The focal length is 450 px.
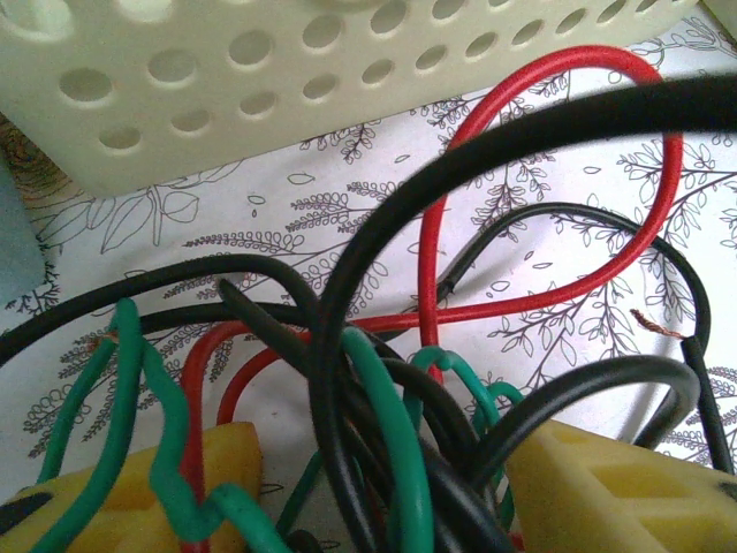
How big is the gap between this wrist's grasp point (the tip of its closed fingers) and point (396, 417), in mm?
42

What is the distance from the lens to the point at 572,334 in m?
0.116

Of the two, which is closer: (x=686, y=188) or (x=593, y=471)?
(x=593, y=471)

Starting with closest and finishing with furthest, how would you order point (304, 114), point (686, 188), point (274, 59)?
point (274, 59) → point (304, 114) → point (686, 188)

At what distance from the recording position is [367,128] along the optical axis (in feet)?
0.424

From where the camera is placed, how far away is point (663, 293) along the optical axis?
0.123m

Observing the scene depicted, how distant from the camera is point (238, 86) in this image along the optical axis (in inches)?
3.60

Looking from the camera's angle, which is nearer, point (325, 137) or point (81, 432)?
point (81, 432)

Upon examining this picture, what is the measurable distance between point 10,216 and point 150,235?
0.090ft

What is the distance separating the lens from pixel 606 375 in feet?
0.209

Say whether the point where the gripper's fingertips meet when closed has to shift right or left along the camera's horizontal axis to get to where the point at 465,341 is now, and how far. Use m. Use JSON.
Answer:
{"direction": "right", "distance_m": 0.021}

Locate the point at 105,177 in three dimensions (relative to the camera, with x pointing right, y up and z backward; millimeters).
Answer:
(-60, 22, -100)

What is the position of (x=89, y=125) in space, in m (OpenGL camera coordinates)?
(-0.054, 0.029, -0.084)

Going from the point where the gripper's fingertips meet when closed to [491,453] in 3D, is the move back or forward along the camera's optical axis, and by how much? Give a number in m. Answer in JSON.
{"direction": "back", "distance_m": 0.030}

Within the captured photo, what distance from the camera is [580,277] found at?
0.400 feet

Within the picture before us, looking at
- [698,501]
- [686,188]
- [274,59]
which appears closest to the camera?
[698,501]

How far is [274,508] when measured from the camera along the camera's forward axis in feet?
0.311

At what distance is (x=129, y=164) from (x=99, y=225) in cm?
2.2

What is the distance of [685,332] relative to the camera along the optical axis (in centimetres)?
12.0

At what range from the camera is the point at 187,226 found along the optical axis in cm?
11.3

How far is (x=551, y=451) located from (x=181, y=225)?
3.80 inches

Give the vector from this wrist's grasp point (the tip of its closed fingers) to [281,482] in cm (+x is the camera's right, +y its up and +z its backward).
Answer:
(-2.1, -1.0, -0.3)

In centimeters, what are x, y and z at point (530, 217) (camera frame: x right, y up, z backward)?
(4.4, 1.7, -12.6)

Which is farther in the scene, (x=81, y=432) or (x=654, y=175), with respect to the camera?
(x=654, y=175)

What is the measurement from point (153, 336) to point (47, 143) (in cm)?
4.5

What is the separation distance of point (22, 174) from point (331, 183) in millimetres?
78
